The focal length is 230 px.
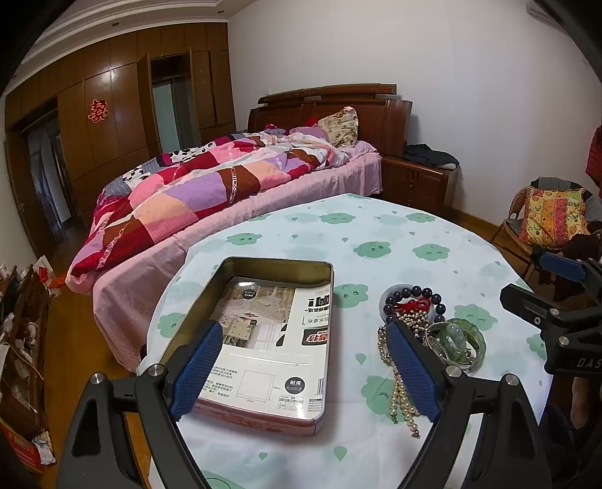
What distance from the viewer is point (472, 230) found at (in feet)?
4.921

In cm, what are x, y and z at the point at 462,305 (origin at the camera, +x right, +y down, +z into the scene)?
(21.7, 6.3, 25.7)

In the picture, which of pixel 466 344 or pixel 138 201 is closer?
pixel 466 344

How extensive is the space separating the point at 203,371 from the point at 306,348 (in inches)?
6.47

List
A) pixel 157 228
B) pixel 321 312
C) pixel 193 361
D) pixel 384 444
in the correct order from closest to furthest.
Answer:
pixel 193 361 → pixel 384 444 → pixel 321 312 → pixel 157 228

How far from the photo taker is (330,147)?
1.359 m

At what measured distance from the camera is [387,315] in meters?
0.244

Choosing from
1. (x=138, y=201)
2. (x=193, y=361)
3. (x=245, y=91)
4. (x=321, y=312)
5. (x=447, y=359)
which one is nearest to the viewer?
(x=193, y=361)

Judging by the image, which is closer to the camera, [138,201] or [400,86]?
[138,201]

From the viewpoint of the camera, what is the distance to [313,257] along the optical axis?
37.0cm

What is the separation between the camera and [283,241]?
0.410 metres

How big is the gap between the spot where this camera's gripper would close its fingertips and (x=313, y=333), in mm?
128

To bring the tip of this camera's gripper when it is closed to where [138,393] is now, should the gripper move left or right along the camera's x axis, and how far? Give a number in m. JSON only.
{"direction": "left", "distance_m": 0.053}

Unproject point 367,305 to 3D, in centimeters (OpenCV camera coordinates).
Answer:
(8.1, 5.8, 28.2)

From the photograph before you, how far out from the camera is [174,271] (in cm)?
75.5

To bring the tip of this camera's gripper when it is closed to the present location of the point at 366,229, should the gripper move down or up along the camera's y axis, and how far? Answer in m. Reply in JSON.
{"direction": "up", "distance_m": 0.091}

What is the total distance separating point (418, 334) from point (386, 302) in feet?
0.181

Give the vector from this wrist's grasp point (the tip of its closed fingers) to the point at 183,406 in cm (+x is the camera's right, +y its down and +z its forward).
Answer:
(-4.2, 1.6, -7.0)

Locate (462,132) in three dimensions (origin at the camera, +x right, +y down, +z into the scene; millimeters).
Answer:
(1215, -972, 1264)

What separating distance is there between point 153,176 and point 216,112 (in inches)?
101.94

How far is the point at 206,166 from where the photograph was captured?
107.7cm

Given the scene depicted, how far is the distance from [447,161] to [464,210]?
483 mm

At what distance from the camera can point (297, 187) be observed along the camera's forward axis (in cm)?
112.3

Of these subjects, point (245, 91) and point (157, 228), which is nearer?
point (157, 228)

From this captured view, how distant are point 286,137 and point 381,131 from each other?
74.1 centimetres

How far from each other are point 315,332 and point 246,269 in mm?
132

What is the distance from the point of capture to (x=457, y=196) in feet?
5.091
